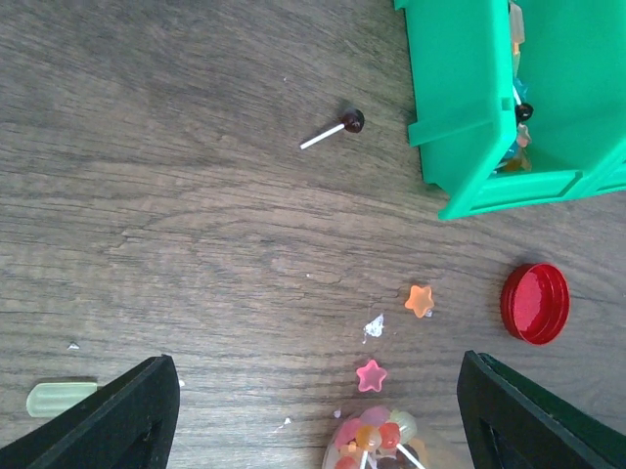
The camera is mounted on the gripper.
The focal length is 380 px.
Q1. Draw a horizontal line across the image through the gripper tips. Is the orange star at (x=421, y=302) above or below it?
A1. above

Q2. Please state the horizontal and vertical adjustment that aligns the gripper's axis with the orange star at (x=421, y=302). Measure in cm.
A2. right 6.9 / down 7.7

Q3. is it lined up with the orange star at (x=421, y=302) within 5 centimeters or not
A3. no

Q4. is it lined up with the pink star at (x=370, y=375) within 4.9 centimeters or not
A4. no

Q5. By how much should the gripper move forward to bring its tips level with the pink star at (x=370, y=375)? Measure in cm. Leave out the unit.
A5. 11.4

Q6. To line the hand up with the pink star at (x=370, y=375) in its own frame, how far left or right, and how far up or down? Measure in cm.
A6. right 3.3 / down 11.2

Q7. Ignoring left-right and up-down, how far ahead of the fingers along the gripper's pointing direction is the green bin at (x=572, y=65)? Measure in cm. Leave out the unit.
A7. 21.2

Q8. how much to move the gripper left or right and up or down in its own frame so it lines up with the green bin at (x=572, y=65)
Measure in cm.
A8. right 17.3 / up 6.9

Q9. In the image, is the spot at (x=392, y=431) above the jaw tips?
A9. no

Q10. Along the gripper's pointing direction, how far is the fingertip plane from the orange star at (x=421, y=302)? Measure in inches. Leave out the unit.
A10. 5.7

